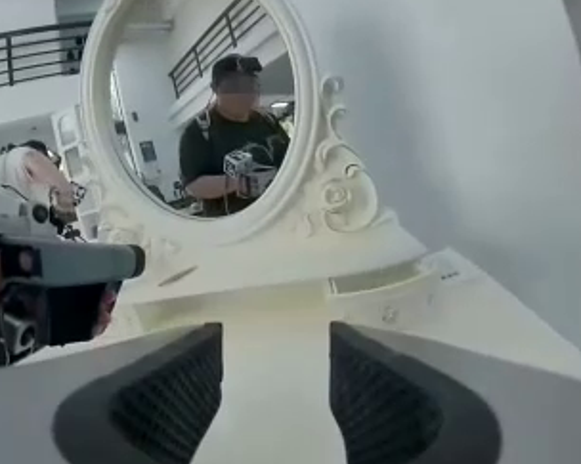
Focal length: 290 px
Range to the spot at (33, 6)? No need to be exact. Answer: 251cm.
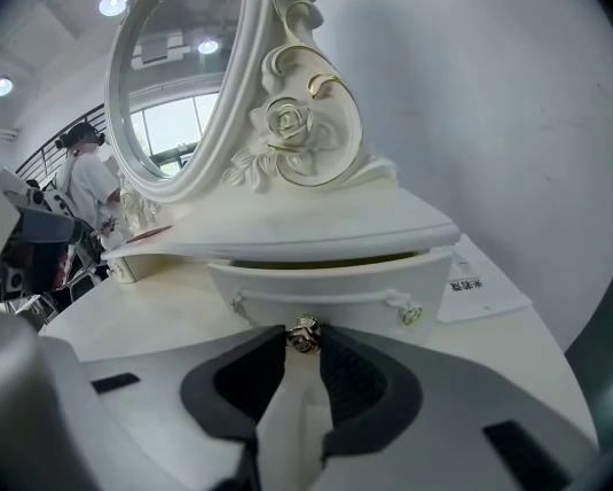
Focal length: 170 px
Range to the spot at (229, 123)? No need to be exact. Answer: 19cm.
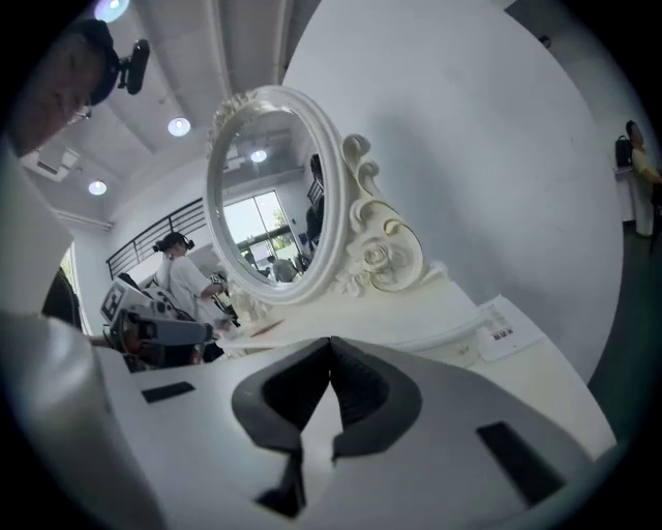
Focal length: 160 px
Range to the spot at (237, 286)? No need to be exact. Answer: 51cm.
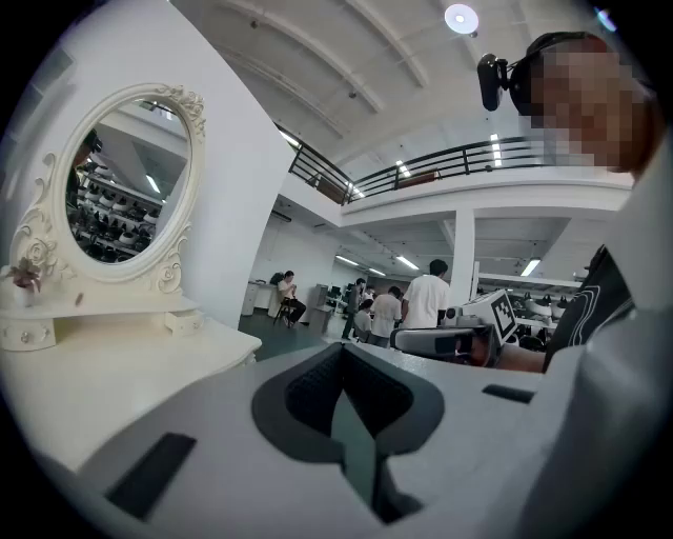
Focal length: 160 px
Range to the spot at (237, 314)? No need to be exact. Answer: 92cm.
